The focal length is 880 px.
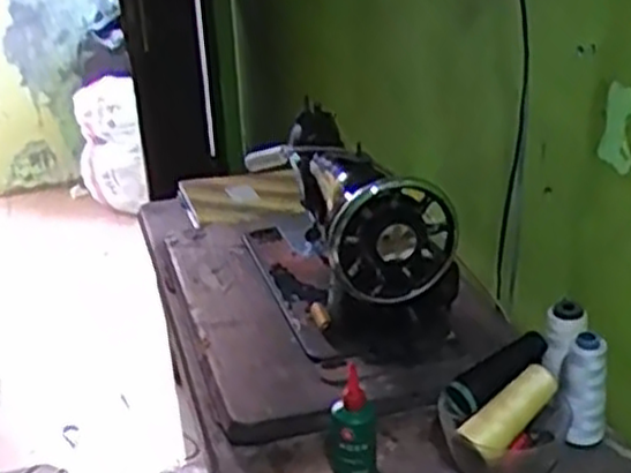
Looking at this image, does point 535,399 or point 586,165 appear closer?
point 535,399

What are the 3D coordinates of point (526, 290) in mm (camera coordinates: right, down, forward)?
(263, 67, 1089)

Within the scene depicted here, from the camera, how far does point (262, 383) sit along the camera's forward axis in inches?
38.01

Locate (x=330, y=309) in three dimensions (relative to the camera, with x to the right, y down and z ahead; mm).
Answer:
(18, 89, 1067)

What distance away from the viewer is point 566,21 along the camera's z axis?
3.081 ft

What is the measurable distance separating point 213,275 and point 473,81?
0.462 meters

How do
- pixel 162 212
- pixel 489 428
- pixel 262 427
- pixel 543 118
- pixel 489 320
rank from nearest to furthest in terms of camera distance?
pixel 489 428 < pixel 262 427 < pixel 543 118 < pixel 489 320 < pixel 162 212

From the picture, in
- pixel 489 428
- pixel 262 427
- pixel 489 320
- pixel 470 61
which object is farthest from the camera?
pixel 470 61

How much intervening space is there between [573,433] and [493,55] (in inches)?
22.55

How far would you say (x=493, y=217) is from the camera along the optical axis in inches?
47.87

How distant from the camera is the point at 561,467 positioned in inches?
33.06

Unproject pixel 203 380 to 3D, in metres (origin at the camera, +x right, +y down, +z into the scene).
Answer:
(-0.127, 0.163, 1.004)

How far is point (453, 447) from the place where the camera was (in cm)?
83.8

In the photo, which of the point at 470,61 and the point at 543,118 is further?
the point at 470,61

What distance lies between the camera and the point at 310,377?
98.3cm

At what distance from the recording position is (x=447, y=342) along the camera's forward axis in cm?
103.5

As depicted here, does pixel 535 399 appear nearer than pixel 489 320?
Yes

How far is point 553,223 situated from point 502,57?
11.71 inches

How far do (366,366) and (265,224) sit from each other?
44.8cm

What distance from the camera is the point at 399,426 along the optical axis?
0.915 meters

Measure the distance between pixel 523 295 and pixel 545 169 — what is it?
0.167m

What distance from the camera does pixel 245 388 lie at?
0.964 meters

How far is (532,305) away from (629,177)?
9.62 inches
